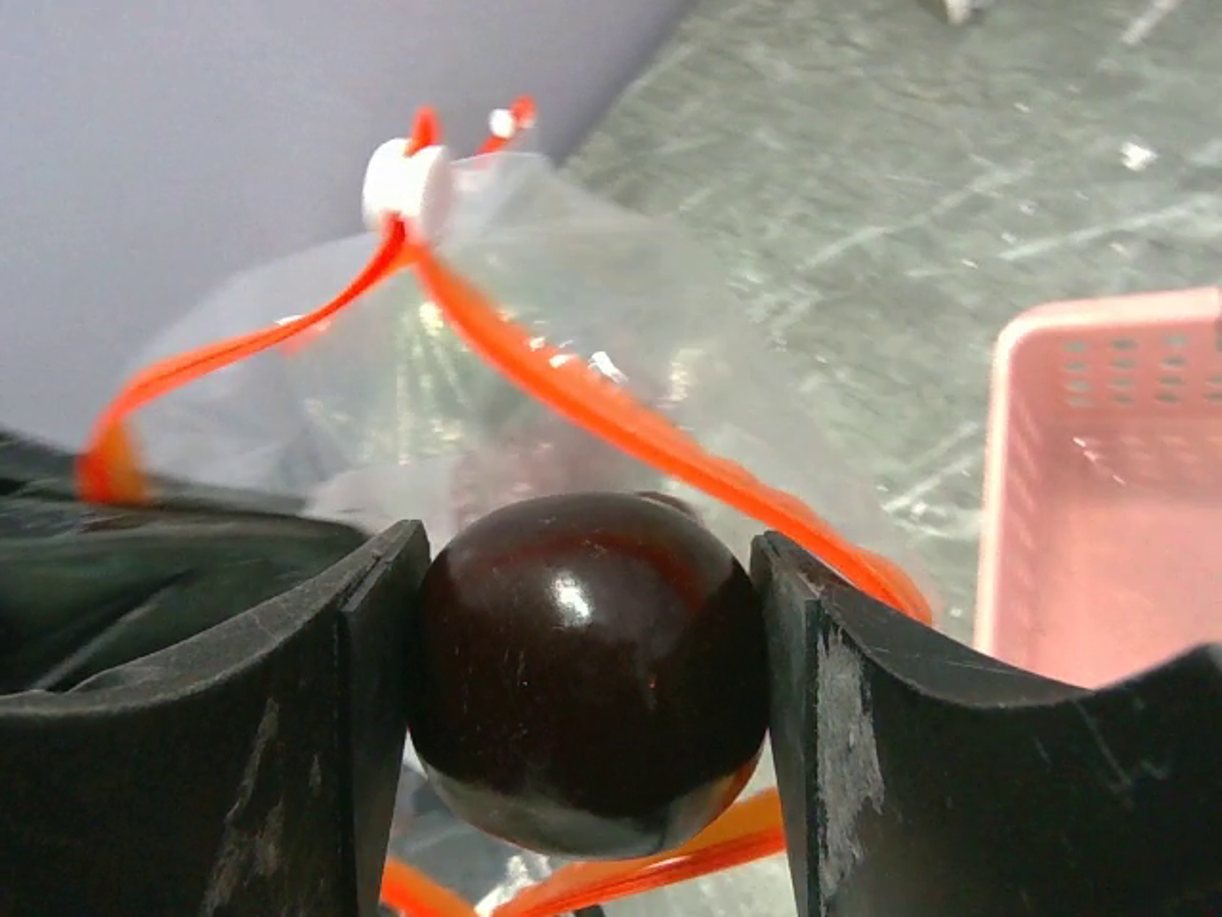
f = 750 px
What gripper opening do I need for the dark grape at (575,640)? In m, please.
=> 0.057 m.
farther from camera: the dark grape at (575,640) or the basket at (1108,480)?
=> The basket.
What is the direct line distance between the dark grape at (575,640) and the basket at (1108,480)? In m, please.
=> 0.284 m.
